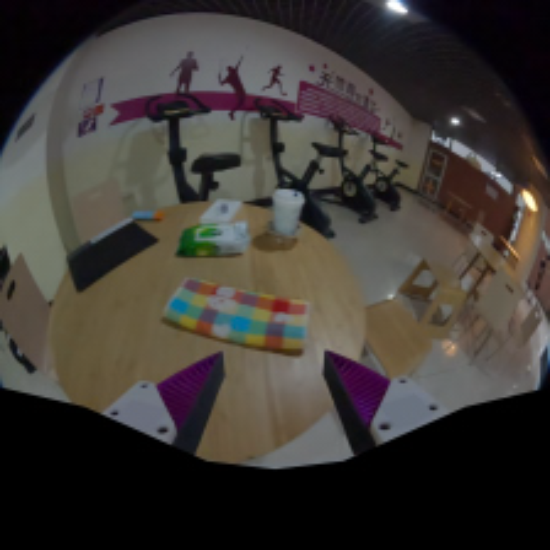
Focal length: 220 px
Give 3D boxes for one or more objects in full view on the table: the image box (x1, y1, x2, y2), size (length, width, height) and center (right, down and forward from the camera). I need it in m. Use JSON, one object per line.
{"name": "colorful checkered cloth", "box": [165, 277, 309, 351], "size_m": [0.284, 0.122, 0.027], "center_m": [-0.076, 0.080, 0.423]}

